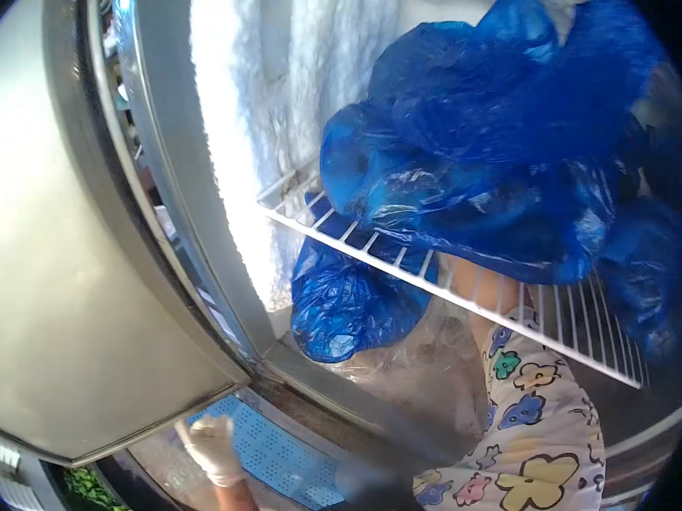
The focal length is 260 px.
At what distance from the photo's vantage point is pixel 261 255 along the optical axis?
0.312 meters

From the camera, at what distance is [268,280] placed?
0.348 metres

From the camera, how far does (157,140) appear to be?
5.95 inches

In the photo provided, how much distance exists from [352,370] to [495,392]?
24.8 centimetres

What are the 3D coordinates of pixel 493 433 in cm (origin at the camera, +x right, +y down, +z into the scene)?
(14.9, 16.6, 17.4)

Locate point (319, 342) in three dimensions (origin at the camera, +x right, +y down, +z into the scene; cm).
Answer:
(-3.1, 12.9, 37.2)

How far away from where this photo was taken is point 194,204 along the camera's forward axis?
0.706 ft

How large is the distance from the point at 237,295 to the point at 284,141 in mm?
200

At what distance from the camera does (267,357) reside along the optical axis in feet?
1.496

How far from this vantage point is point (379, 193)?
0.185 m

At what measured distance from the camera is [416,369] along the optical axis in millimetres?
409

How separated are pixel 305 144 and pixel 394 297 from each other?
0.822 feet

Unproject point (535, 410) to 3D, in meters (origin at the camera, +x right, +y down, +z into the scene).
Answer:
(0.169, 0.129, 0.146)

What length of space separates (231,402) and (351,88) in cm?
136.5

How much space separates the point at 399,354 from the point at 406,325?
0.047m

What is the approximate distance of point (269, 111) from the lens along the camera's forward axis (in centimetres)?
23.2

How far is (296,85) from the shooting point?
0.247 metres
